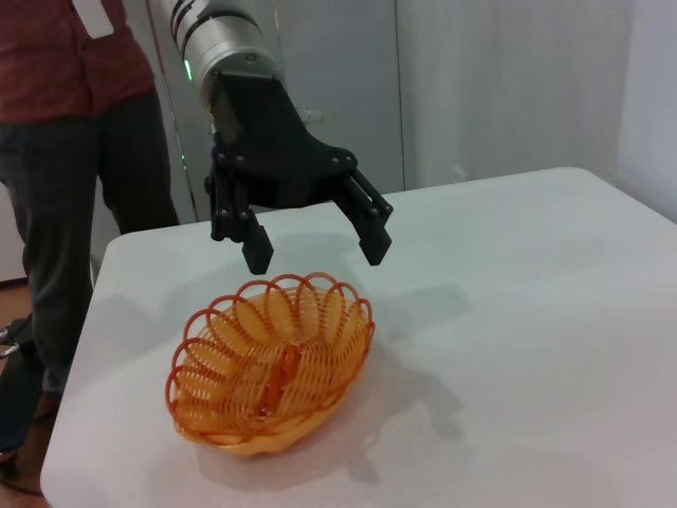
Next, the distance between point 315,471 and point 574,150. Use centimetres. About 69.5 centimeters
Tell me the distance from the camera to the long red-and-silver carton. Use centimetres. Can't see any long red-and-silver carton
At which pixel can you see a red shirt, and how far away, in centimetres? 66,79, 95.1 centimeters
